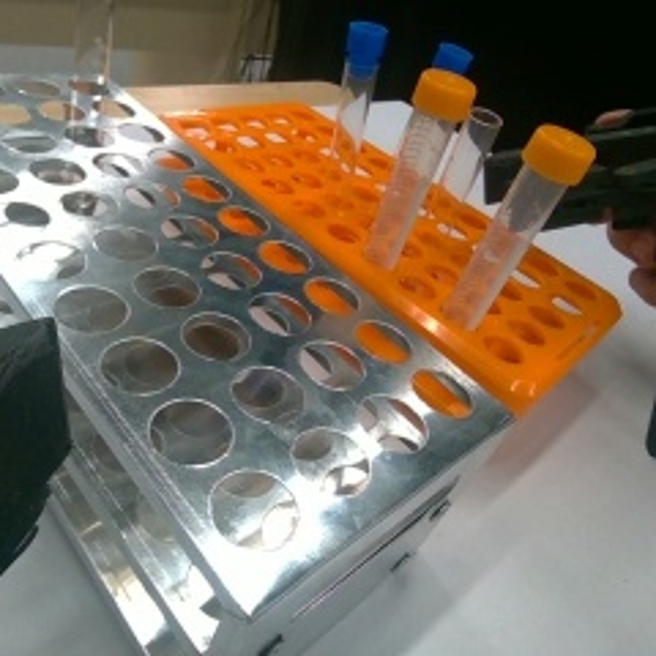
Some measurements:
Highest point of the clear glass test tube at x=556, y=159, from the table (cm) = 13
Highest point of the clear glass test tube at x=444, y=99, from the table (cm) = 13
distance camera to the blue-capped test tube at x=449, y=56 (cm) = 28
